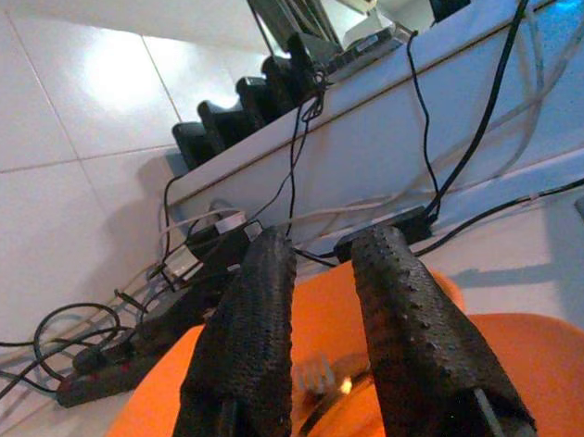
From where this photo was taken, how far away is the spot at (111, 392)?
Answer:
427 mm.
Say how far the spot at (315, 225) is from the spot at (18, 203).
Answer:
449 mm.
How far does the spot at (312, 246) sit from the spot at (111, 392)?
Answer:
330 mm.
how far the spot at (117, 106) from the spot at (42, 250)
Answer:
329 mm.
